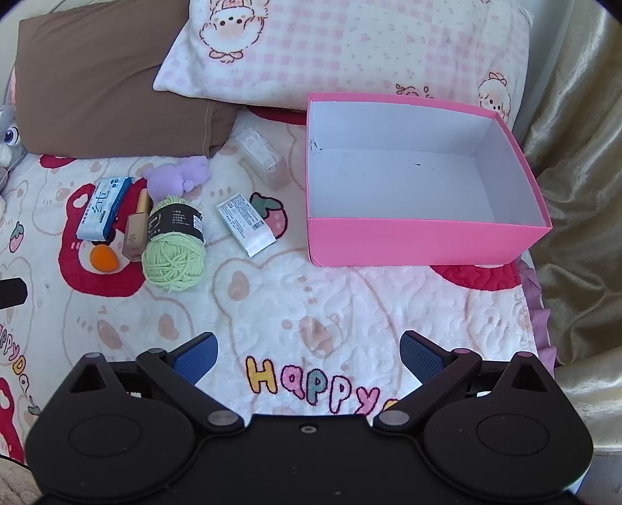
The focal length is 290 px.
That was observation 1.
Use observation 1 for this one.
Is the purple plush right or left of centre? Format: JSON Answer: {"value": "left"}
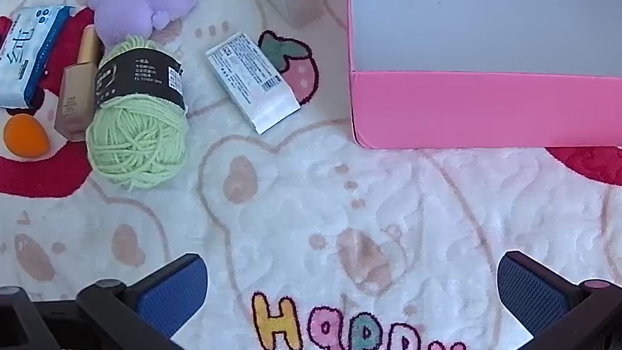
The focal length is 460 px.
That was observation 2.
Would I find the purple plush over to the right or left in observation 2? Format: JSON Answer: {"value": "left"}
